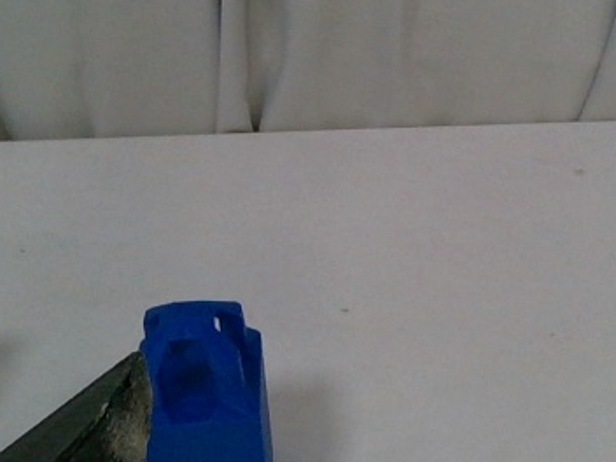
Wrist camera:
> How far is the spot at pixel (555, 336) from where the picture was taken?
roughly 37.9 centimetres
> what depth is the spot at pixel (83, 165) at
roughly 57.2 centimetres
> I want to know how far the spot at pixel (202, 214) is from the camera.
roughly 50.1 centimetres
